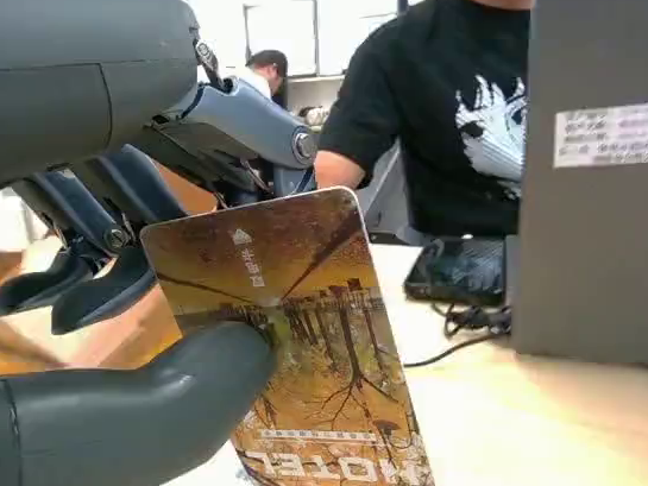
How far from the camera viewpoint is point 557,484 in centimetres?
24.2

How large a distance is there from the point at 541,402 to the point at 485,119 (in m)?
0.53

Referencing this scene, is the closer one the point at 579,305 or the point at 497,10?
the point at 579,305

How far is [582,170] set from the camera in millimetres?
282

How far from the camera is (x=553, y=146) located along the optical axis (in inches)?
11.05

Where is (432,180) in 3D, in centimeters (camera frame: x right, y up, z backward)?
(16.8, 9.9, -82.8)

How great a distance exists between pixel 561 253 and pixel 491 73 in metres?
0.52

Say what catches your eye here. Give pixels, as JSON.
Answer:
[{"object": "card", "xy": [295, 344]}]

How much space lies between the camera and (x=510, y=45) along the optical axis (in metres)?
0.75

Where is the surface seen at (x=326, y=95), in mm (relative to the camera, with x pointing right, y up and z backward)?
(4, 763, -2666)

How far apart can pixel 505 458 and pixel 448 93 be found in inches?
23.44

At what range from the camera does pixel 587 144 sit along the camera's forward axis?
0.902 feet

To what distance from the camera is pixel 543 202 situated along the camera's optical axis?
0.974ft

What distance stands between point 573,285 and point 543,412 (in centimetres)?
7.7

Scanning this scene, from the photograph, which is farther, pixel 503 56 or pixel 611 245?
pixel 503 56

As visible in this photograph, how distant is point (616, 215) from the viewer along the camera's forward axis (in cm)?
28.9

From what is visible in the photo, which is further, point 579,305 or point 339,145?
point 339,145

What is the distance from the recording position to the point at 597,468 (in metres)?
0.25
